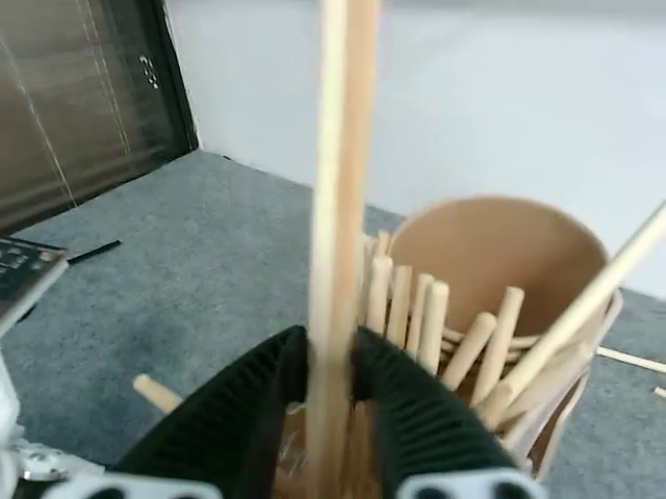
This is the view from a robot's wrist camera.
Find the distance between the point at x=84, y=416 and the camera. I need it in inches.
12.7

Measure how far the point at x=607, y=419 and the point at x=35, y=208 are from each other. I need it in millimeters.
600

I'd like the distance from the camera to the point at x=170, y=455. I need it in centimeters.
8.0

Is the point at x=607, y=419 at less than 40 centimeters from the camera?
Yes.

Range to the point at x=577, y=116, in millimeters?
350

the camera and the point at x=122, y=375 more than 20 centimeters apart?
Yes.

